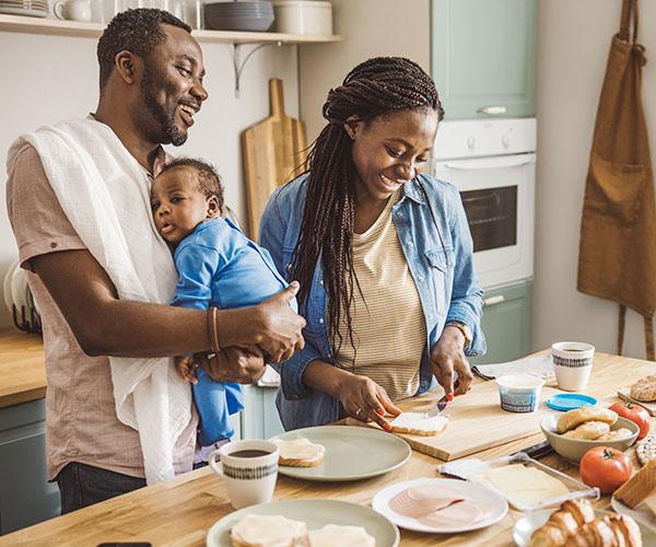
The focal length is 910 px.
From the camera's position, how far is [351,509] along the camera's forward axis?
1.29 m

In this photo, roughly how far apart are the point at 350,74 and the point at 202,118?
148 centimetres

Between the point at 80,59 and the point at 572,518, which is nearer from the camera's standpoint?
the point at 572,518

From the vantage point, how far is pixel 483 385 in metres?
1.95

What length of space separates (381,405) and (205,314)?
1.30 feet

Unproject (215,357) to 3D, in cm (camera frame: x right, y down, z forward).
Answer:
(-19, 14, 155)

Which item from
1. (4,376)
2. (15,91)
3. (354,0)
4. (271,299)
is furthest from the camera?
(354,0)

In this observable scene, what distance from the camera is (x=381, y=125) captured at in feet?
5.92

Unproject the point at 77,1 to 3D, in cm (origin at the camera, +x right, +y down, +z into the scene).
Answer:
(-75, -81, 271)

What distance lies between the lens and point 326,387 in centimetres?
179

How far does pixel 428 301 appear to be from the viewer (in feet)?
6.31

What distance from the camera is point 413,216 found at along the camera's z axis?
6.45 feet

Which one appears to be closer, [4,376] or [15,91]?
[4,376]

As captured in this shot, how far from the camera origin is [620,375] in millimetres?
2035

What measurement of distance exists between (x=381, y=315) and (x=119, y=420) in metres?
0.60

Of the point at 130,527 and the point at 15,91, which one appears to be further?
the point at 15,91

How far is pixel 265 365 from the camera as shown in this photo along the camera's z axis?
1.60m

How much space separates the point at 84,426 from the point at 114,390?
85mm

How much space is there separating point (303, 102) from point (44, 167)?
2.30m

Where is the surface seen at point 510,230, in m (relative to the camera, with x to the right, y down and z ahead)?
(0.75, -0.18, 3.73)

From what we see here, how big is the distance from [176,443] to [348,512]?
427 mm

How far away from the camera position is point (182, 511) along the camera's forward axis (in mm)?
1349

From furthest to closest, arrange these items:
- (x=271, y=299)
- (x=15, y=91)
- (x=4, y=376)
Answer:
(x=15, y=91), (x=4, y=376), (x=271, y=299)
